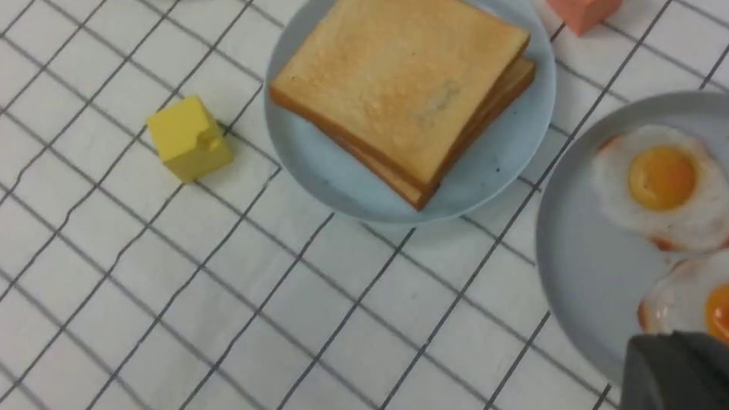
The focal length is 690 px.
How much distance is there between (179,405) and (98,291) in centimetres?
9.3

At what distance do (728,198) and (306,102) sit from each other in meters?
0.25

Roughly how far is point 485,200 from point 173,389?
0.22 metres

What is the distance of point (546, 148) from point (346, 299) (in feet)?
0.51

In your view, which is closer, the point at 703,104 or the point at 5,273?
the point at 703,104

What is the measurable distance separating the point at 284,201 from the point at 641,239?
221 millimetres

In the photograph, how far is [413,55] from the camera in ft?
1.37

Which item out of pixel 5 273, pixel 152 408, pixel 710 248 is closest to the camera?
pixel 710 248

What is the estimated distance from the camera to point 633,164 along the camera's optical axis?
0.41 meters

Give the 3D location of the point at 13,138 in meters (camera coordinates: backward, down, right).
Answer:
(-0.497, -0.046, -0.243)

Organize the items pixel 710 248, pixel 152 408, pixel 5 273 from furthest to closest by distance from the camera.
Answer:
pixel 5 273 > pixel 152 408 > pixel 710 248

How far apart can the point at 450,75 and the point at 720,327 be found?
0.21 metres

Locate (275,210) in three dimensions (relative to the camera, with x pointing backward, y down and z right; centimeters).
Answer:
(-44.7, 0.3, -5.7)

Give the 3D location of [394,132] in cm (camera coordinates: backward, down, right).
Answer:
(-40.1, -4.2, 1.7)

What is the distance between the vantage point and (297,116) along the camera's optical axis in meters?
0.43

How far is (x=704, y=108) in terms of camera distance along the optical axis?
411 millimetres

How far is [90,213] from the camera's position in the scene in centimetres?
46.8

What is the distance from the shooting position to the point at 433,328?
406 mm

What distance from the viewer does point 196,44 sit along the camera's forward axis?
19.62 inches

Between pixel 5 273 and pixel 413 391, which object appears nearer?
pixel 413 391

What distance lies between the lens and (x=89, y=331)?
0.44 meters

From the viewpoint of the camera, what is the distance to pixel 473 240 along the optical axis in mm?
419
